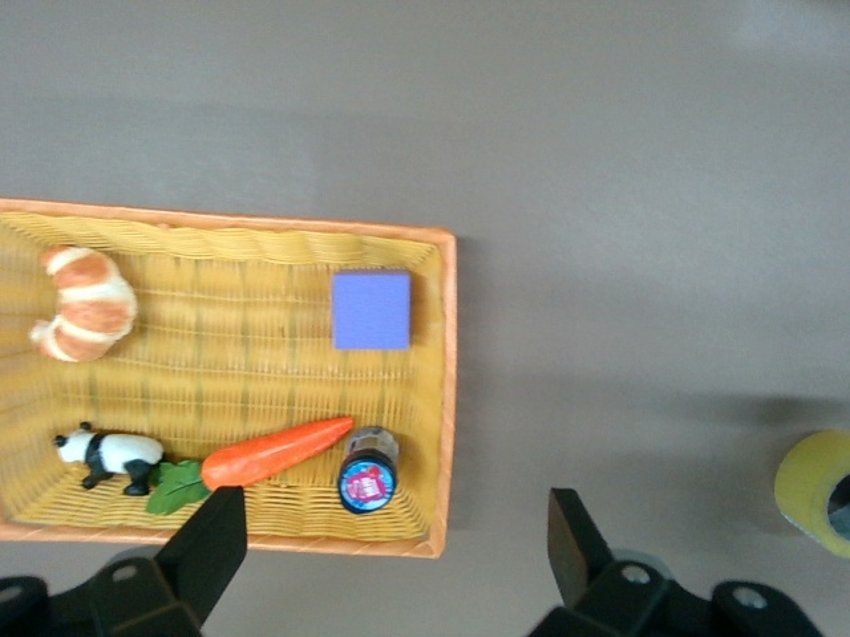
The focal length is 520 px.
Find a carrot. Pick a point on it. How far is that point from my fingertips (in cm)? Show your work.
Where the fingertips would meet: at (396, 518), depth ≈ 16.4 cm
Carrot: at (276, 453), depth ≈ 46.6 cm
Forward = object depth - fingertip depth = 46.6 - 16.4 = 30.2 cm
Right of the fingertips ≈ -12.8 cm
Down from the fingertips ≈ 5.5 cm
Distance = sqrt(forward^2 + right^2 + down^2) = sqrt(30.2^2 + (-12.8)^2 + 5.5^2) = 33.3 cm
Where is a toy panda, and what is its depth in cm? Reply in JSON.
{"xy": [108, 455], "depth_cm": 45.5}
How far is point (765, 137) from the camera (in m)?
0.470
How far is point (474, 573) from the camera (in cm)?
52.7
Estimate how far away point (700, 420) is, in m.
0.513
